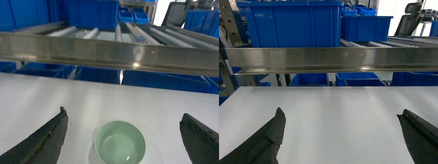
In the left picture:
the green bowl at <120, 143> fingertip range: 29.3cm
